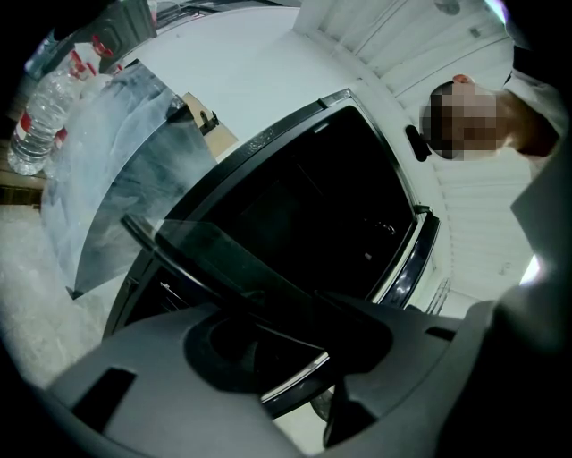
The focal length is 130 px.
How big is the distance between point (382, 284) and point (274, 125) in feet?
1.127

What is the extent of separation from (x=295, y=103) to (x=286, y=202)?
88.7 centimetres

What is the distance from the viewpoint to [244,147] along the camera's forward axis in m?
0.145

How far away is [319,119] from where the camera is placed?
0.169m

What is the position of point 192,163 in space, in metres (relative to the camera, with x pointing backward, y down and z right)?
(-0.402, -0.233, -0.339)

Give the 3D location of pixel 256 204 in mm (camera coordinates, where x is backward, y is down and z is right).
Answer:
(-435, -78, -101)

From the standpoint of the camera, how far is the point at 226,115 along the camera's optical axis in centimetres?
65.5

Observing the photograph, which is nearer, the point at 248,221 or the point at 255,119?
the point at 248,221

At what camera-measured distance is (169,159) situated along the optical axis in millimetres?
291

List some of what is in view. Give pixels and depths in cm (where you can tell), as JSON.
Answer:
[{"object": "shelf", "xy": [206, 250]}, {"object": "bottle", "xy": [37, 117]}, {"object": "fridge", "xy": [312, 179], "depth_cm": 47.0}]

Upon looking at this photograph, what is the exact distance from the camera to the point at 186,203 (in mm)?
132

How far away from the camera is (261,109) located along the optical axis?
0.716m

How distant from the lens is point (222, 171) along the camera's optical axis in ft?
0.461

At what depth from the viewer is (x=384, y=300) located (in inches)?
8.57

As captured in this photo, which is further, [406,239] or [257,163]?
[406,239]

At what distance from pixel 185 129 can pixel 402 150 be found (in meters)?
2.054

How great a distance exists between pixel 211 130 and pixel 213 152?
135mm

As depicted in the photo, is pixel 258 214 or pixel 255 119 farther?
pixel 255 119
